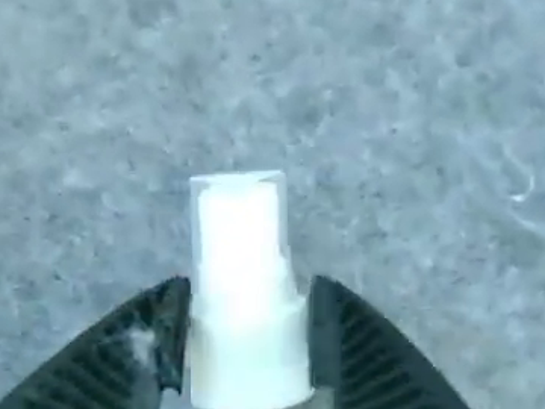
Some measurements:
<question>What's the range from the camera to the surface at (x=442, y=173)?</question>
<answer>12.7 centimeters</answer>
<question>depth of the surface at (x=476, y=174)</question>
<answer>12.7 centimeters</answer>
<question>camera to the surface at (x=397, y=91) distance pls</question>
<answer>12.6 centimeters</answer>
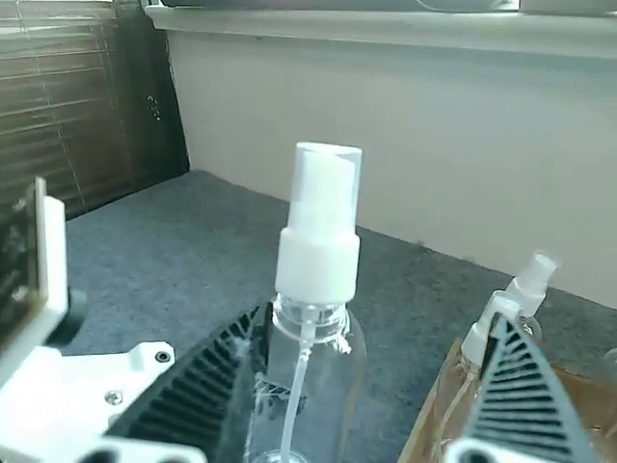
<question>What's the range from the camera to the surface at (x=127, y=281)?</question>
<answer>47.2 centimeters</answer>
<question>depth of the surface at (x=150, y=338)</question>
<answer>40.2 centimeters</answer>
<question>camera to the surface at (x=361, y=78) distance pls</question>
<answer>50.7 centimeters</answer>
